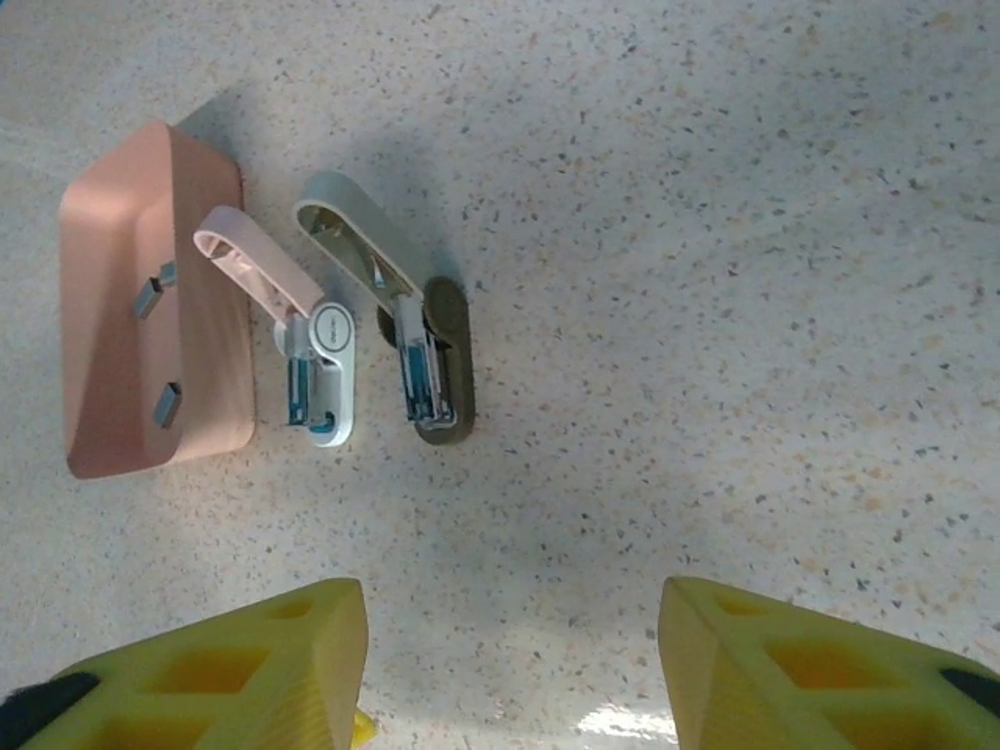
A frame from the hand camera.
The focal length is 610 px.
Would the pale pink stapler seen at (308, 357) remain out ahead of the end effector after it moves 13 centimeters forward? yep
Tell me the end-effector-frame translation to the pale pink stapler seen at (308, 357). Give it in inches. left by 3.5 inches; down by 1.5 inches; forward by 7.2 inches
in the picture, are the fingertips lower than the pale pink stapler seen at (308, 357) yep
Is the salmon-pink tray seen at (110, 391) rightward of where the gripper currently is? nope
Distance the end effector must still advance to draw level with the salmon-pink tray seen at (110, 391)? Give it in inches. 10.4 inches
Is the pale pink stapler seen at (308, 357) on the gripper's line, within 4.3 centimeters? nope
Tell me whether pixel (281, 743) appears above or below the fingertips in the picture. below
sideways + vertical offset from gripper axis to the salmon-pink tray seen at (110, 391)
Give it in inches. left by 9.7 inches; down by 3.9 inches
